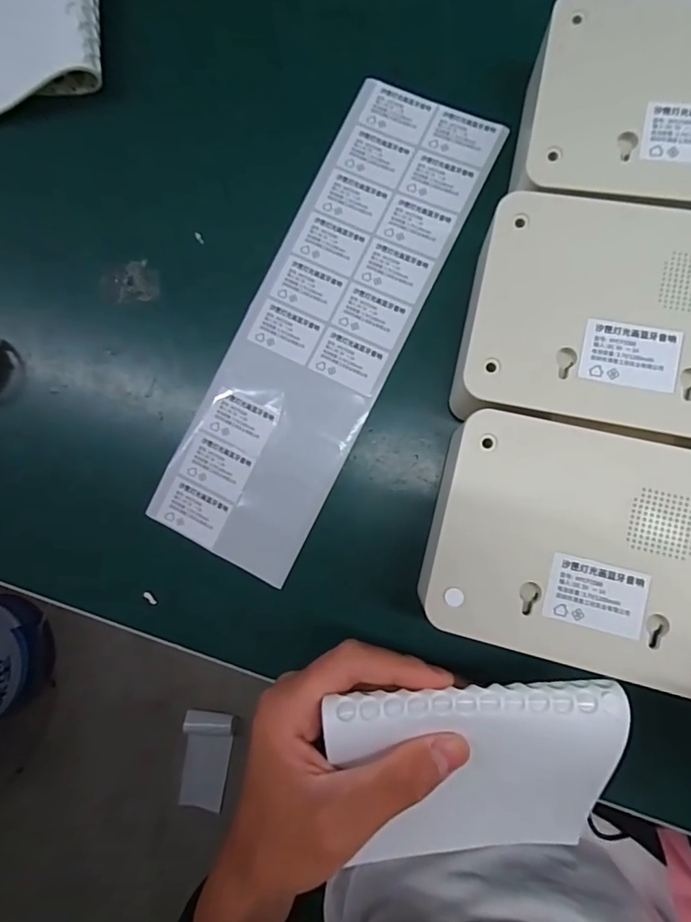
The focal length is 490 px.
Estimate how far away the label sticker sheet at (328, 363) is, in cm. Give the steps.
Endpoints: (438, 102), (212, 554)
Physical span ≈ 30.4 cm
Apparent span = √((438 - 212)² + (554 - 102)²) = 505 px
Distance = focal length · physical span / apparent span = 490 · 30.4 / 505 = 29.5 cm
